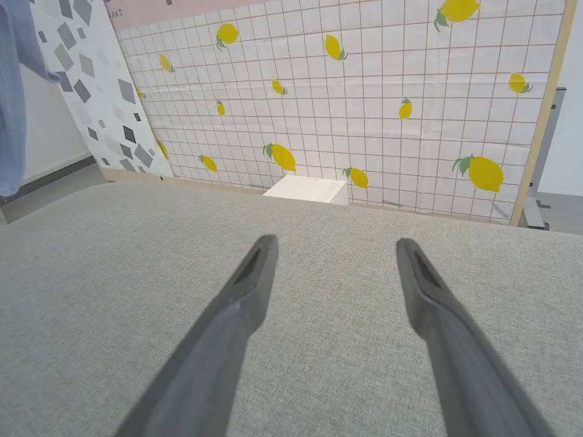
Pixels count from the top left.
Input: What's the distance to point <245, 153> from the camera position? Use inches. Format: JSON
Output: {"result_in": 42.0}
Input: depth of point <314, 142>
Use inches. Format: JSON
Output: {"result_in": 35.6}
Input: Checking: how far is point <347, 30> from my camera right now? Use inches. Format: JSON
Output: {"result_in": 27.2}
Input: Check whether the distance from the camera to point <579, 333> exceeds 14 inches. Format: JSON
Output: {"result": false}
Input: Range to point <242, 311>? Use inches. Format: JSON
Output: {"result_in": 3.3}
Input: Tell me how far into the scene point <174, 90> sits, measured from the camera. Use inches. Format: JSON
Output: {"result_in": 42.0}
Input: Point <238, 121> — depth? Use inches. Format: JSON
Output: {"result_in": 39.6}
Input: Please determine how far apart point <314, 142> and point <347, 30> are. Use inches. Format: JSON
Output: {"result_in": 12.2}
